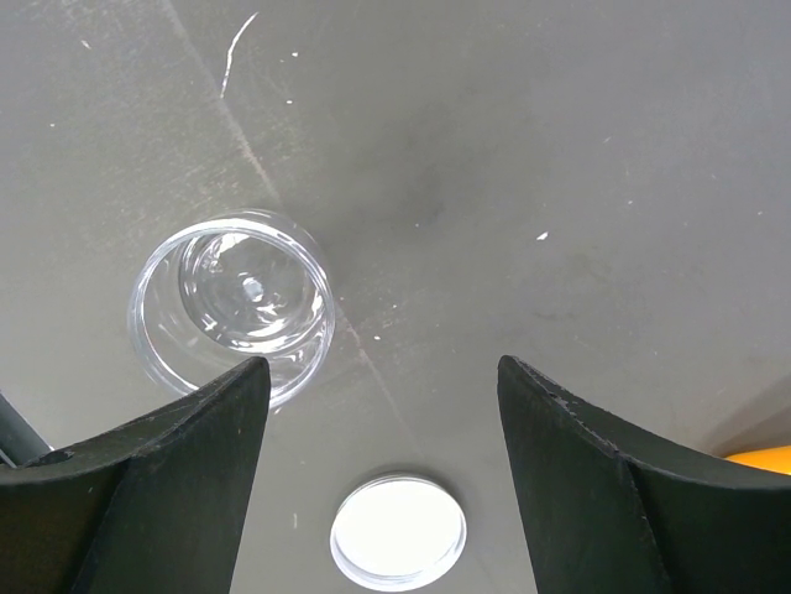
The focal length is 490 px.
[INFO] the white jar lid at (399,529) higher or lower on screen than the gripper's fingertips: lower
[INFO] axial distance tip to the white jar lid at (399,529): 0.7 cm
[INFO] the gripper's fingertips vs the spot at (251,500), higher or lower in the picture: higher
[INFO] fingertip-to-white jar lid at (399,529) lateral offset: right: 0.7 cm
